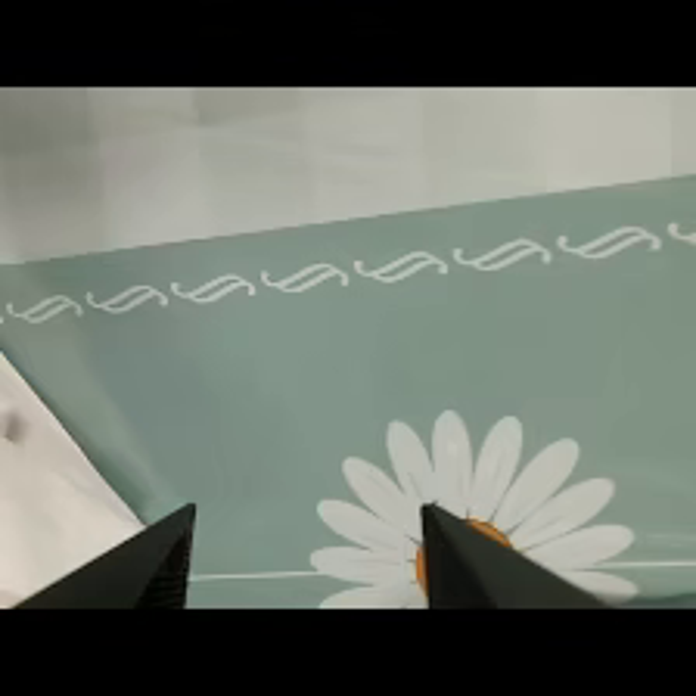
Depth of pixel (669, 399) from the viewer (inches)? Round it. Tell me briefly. Pixel (669, 399) sits 10 in from the camera.
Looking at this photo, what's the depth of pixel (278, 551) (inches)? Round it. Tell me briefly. The scene depth at pixel (278, 551) is 11 in.
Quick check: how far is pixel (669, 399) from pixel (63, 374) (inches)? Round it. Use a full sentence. Pixel (63, 374) lies at a distance from pixel (669, 399) of about 9 in.
